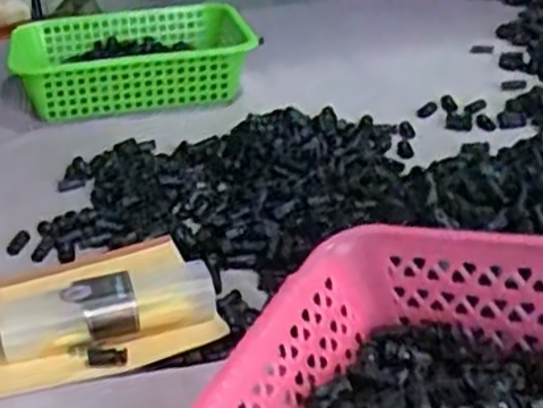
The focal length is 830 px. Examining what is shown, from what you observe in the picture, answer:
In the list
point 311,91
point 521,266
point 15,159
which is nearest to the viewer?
point 521,266

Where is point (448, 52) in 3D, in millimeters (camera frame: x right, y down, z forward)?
(235, -204, 1150)

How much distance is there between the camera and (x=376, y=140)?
0.893 meters

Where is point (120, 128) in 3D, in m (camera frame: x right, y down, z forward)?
(-0.184, -0.092, 0.997)

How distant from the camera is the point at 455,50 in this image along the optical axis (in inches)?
45.40

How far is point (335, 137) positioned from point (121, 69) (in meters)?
0.273

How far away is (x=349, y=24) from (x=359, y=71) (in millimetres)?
99

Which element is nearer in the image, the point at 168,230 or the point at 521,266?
the point at 521,266

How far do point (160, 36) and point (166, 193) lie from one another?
0.397 m

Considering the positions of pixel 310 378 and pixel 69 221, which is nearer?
pixel 310 378

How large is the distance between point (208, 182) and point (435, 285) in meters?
0.349

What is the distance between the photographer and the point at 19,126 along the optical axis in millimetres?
973

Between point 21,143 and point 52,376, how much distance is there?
1.422 ft

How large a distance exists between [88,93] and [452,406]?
66.2 centimetres

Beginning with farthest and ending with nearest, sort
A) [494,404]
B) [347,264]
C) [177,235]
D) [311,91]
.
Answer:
1. [311,91]
2. [177,235]
3. [347,264]
4. [494,404]

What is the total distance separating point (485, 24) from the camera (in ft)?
4.005

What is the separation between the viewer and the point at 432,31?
46.76 inches

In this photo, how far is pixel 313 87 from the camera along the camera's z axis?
42.67 inches

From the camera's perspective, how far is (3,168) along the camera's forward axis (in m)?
0.874

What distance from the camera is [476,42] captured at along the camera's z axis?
116.6cm

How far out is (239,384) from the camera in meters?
0.440

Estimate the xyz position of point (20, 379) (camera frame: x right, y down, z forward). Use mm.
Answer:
(-177, 125, 571)

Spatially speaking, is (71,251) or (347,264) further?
(71,251)
